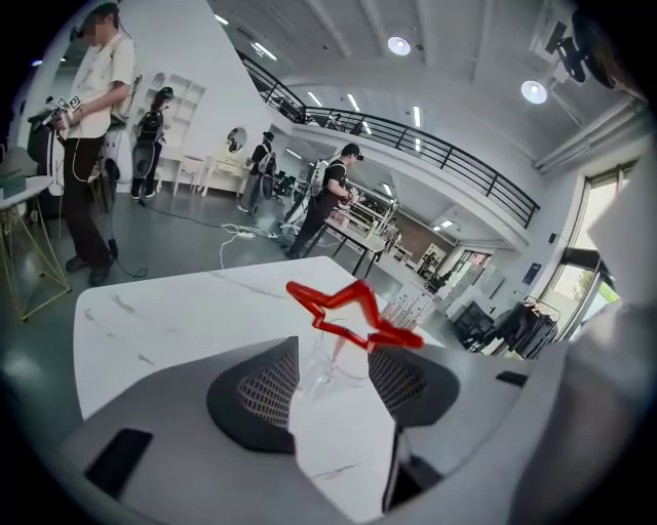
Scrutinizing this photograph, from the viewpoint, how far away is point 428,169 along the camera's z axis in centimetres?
280.6

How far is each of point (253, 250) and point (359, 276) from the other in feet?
6.129

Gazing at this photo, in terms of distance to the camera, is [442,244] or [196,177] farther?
[442,244]

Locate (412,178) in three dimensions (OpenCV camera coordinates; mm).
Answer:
(2222, -2246, 3653)

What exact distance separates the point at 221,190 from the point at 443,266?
683.1 centimetres

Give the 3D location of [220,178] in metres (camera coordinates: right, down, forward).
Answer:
(-2.267, -1.700, 2.583)

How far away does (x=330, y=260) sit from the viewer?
25.25 inches

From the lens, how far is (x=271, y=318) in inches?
10.44

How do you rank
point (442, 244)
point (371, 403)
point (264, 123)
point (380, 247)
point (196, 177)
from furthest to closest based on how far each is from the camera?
point (442, 244) → point (264, 123) → point (196, 177) → point (380, 247) → point (371, 403)

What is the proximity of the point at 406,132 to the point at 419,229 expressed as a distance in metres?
3.031

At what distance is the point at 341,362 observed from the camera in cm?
25.1

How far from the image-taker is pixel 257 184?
2529 mm

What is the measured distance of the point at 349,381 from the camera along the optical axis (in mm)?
221

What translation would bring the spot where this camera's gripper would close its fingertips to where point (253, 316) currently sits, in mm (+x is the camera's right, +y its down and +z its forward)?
(-143, 44, 138)

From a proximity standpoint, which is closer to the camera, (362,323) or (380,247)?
(362,323)

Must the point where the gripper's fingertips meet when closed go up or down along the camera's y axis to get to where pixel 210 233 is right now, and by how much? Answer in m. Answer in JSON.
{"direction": "up", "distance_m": 0.395}

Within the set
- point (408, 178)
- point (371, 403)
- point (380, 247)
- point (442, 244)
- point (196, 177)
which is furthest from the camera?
point (442, 244)

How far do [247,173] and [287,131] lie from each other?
3048 millimetres

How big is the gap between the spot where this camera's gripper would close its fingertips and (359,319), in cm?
30.6

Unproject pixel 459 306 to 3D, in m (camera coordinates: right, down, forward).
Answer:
(3.165, 1.106, 3.094)

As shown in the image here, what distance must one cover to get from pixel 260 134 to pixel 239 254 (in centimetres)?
311.2

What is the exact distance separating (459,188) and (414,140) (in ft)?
5.644

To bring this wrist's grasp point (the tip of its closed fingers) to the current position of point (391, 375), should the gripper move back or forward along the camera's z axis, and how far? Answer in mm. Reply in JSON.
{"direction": "back", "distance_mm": 42}

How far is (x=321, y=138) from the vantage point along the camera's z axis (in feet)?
13.352

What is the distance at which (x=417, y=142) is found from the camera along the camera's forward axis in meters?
3.064

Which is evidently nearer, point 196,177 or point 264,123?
point 196,177

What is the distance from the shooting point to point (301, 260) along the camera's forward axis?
1.701 ft
